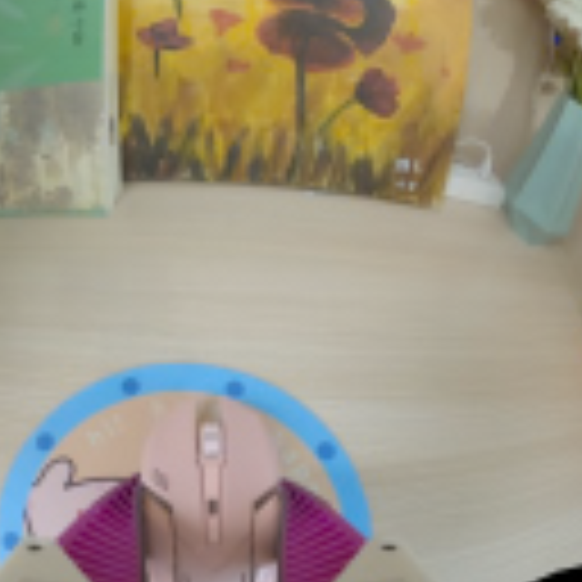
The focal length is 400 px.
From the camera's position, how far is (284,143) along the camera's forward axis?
362mm

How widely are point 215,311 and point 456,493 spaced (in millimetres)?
213

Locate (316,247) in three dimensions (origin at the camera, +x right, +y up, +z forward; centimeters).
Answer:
(2.3, 3.8, 34.7)

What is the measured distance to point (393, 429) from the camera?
0.801ft

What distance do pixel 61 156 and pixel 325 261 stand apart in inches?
9.86

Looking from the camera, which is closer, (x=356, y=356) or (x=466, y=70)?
(x=356, y=356)

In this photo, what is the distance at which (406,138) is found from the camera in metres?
0.368

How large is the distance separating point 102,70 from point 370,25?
238 millimetres

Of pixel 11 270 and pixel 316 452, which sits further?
pixel 11 270

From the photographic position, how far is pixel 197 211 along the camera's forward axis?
14.01 inches

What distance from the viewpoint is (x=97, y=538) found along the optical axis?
0.089 metres

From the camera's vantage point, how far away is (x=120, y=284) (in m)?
0.285

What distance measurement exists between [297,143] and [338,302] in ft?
0.528

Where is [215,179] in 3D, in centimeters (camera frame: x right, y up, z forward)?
(-7.0, 11.1, 37.8)

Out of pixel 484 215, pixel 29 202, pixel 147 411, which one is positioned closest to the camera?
pixel 147 411

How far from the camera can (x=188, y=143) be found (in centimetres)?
35.2

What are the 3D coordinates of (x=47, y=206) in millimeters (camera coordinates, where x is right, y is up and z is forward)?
(-226, 86, 322)

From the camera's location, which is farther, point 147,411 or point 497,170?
point 497,170

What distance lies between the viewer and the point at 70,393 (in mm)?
218

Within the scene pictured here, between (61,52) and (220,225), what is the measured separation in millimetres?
212

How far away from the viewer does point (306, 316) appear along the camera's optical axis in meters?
0.295

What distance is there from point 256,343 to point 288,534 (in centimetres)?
17.1

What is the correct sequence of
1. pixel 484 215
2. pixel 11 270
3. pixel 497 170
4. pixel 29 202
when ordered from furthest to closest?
pixel 497 170
pixel 484 215
pixel 29 202
pixel 11 270
